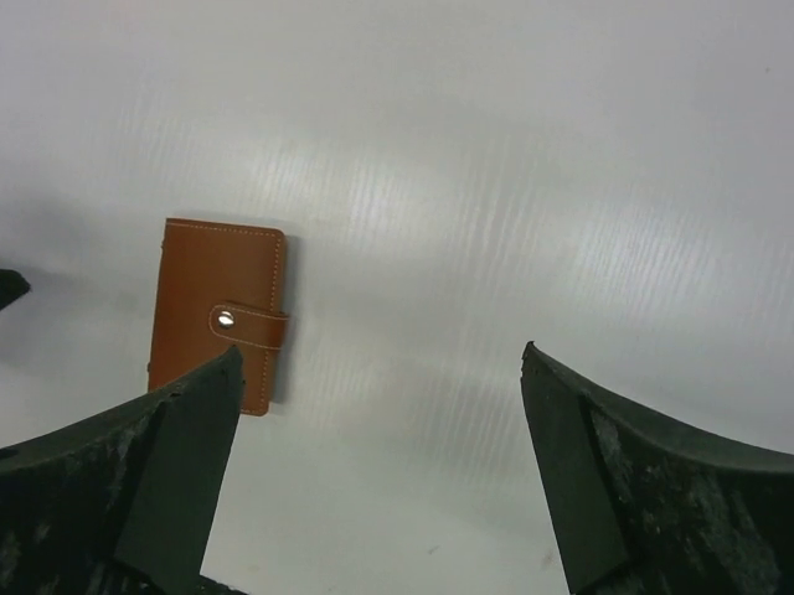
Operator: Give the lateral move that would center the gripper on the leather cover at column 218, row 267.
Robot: Left: 3.7 inches.
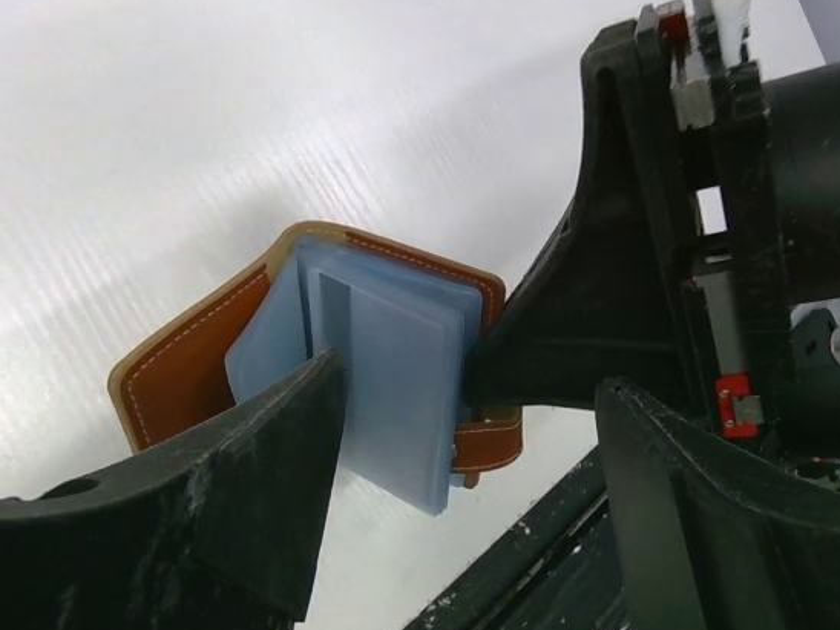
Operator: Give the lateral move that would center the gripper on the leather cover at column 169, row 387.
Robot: Left: 3.2 inches.
